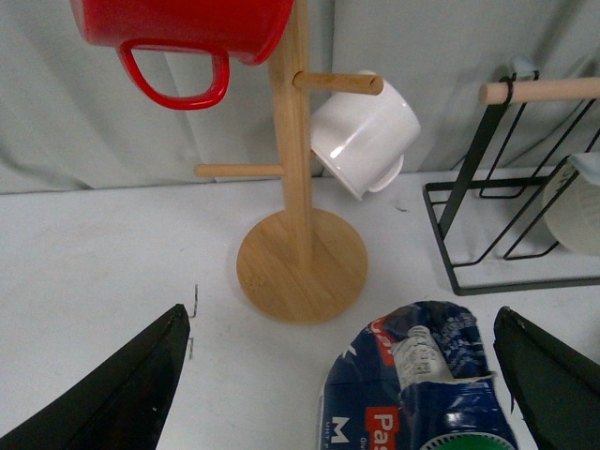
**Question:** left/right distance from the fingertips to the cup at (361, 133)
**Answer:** 3.2 cm to the right

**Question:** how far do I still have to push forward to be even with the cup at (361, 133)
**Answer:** 16.7 cm

